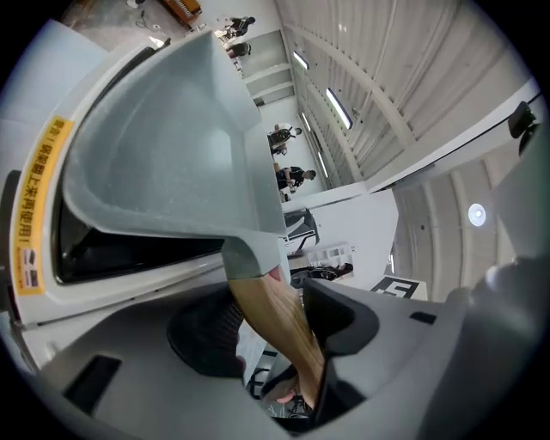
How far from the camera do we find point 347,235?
326.0 cm

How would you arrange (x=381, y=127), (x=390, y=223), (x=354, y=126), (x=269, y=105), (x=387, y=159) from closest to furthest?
(x=381, y=127)
(x=387, y=159)
(x=354, y=126)
(x=390, y=223)
(x=269, y=105)

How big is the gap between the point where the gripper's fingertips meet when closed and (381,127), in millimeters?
2778

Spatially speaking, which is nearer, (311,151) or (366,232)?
(366,232)

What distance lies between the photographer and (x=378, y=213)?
10.290ft

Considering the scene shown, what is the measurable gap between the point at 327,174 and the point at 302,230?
3.442m

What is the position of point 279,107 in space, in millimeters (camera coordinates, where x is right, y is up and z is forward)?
(254, 4698, 4572)

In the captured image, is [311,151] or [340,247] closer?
[340,247]

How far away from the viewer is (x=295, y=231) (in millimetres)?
2334

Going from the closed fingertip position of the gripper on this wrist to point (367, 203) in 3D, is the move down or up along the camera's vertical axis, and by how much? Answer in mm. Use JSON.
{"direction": "up", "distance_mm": 456}

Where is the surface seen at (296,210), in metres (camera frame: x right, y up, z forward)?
(0.486, 0.135, 2.694)

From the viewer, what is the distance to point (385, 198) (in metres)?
3.114

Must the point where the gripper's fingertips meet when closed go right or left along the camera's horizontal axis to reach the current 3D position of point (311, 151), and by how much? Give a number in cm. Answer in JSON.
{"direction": "right", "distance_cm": 153.0}

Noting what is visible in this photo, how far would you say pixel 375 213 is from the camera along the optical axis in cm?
314.9

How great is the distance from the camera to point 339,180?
4365 mm

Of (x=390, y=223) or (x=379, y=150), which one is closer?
(x=379, y=150)

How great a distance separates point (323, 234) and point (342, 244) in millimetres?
603

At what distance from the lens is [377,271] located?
306.5 centimetres

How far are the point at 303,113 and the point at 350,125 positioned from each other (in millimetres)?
3620

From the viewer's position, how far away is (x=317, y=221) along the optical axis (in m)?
3.445

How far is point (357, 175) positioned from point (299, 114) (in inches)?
149.78

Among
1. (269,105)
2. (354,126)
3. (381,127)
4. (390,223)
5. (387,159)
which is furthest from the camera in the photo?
(269,105)

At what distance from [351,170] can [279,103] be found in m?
4.436

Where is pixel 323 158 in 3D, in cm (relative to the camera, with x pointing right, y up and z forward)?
(197.7, 234.5, 471.1)

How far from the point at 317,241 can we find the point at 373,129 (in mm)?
2418

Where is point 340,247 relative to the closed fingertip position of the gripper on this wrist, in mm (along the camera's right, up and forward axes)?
(1782, -766, 3085)

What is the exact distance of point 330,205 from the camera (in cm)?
341.1
